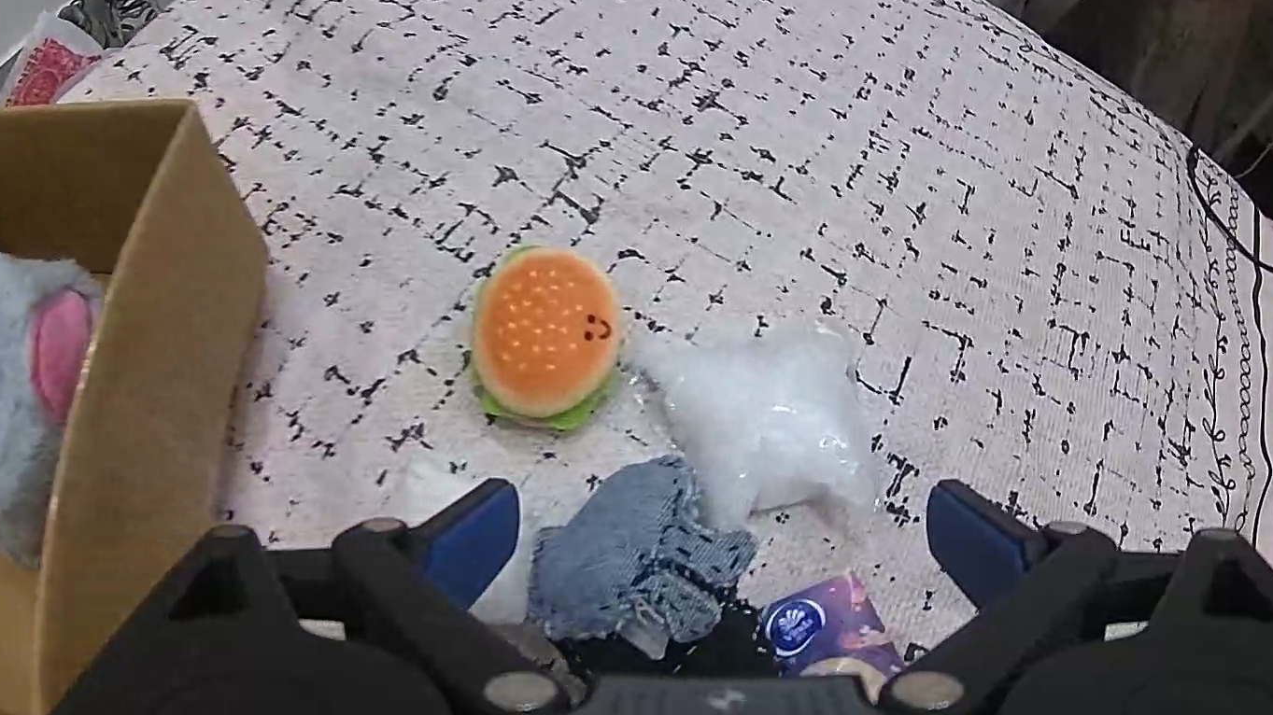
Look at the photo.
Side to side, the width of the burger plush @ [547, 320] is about 4.9 centimetres.
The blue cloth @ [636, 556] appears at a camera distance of 17.6 centimetres.
